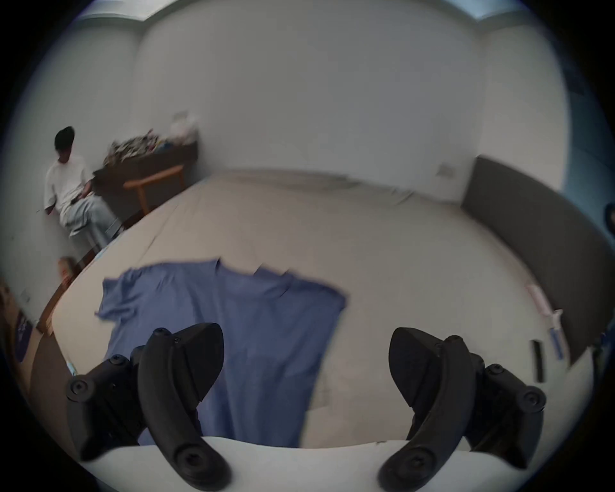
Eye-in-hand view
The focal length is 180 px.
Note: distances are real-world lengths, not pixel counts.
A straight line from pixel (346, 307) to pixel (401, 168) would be 1.231 metres long.
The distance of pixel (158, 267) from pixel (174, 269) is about 0.051 metres.
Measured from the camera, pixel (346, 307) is 0.332 metres away.
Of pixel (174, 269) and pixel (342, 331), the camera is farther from pixel (174, 269).
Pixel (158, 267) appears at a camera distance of 0.340 metres.
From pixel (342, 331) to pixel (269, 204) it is 0.502 metres.
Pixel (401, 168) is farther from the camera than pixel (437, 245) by 0.595 metres.
